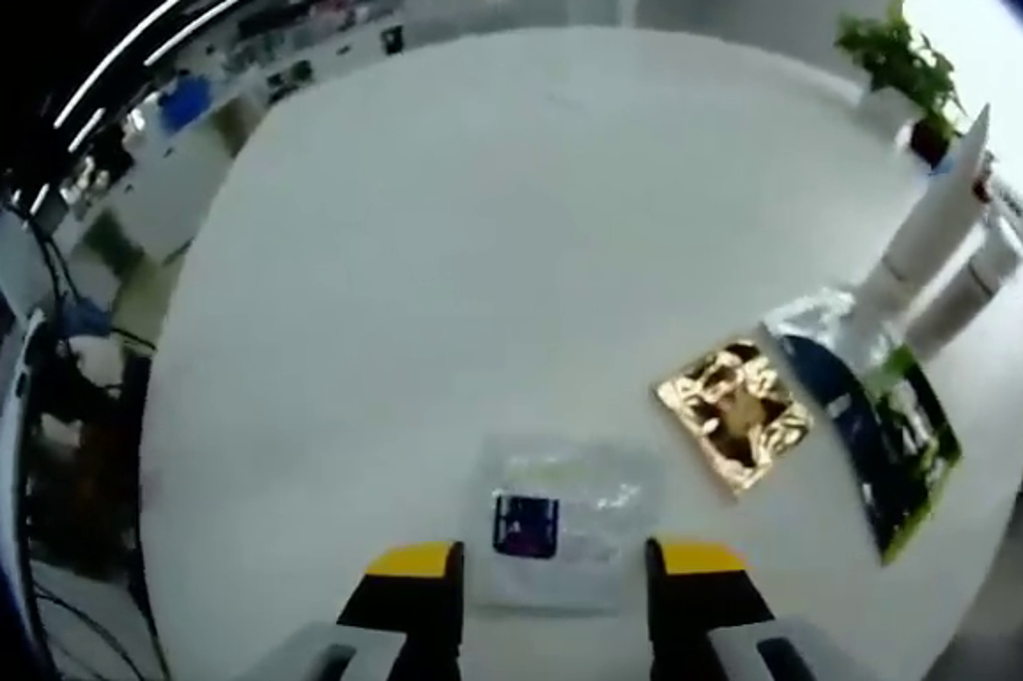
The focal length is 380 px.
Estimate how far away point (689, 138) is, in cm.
27.6
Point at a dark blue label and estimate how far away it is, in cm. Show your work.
Pixel: (551, 520)
Endpoints: (493, 524), (559, 530)
Apparent size = sqrt((559 - 493)^2 + (530 - 524)^2) = 66 px
Physical size: about 2.3 cm
Depth = focal length * physical size / apparent size = 380 * 2.3 / 66 = 13.2 cm
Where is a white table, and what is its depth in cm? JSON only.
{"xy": [471, 266], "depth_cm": 20.1}
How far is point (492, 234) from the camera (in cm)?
21.3
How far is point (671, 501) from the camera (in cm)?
14.2
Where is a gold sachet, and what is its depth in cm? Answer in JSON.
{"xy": [735, 411], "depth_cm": 15.7}
